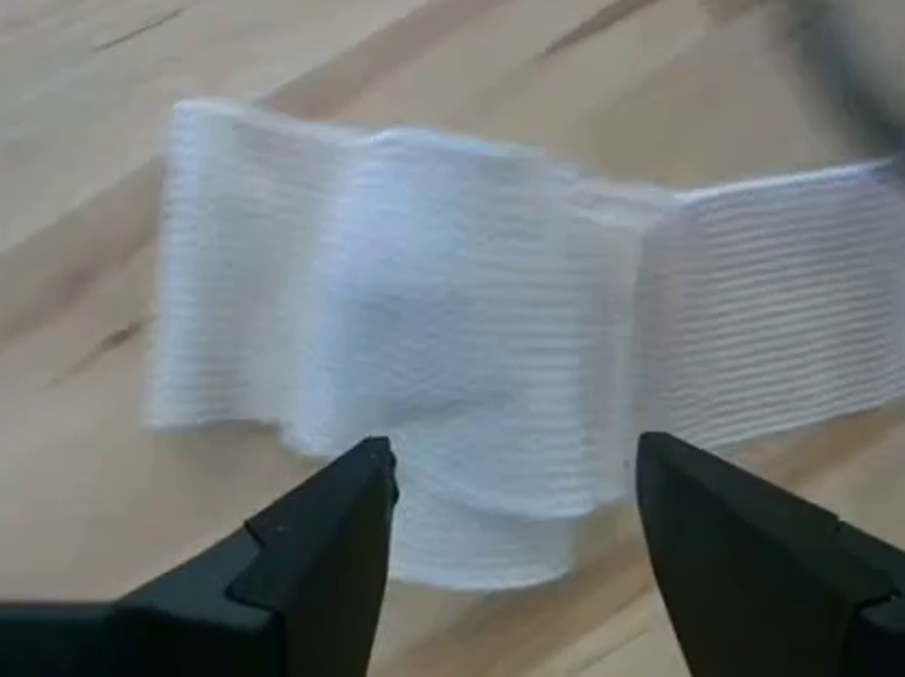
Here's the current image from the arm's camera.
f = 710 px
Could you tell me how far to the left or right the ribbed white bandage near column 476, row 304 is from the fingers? 0.3 centimetres left.
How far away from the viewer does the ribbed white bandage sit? 17.2 centimetres.
